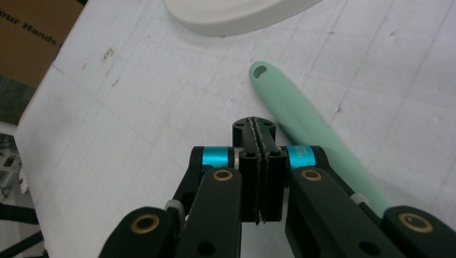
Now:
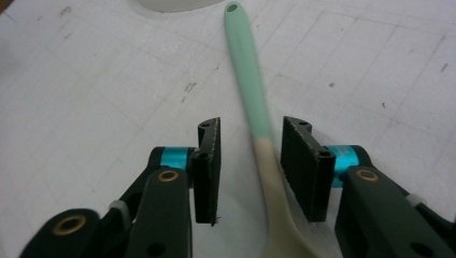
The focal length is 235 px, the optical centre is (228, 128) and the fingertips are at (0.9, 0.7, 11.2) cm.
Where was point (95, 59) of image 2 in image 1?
[150, 109]
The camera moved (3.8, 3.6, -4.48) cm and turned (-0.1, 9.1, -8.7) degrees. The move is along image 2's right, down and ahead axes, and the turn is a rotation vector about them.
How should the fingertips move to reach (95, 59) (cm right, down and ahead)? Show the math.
Same point in image 1: (150, 109)
Lens distortion: small
Without the rotation = (150, 109) rotated by (0.1, -9.1, 8.7) degrees = (110, 92)
Disparity in y = 92 − 59 = 33 px
Pixels from centre = 92 − 128 = -36 px
Depth = (focal length × move down − pixels from centre × move ahead) / disparity = (235 × 3.6 − (-36) × (-4.48)) / 33 = (846 − 161.28) / 33 = 684.72 / 33 = 20.7 cm
Right of the camera ≈ -11.8 cm
Down from the camera ≈ -6.2 cm
From the fingertips = (right, down, depth) − fingertips = (-11.8, -6.2, 20.7) − (0.9, 0.7, 11.2) = (-12.7, -6.9, 9.5) cm
Between the fingers? no
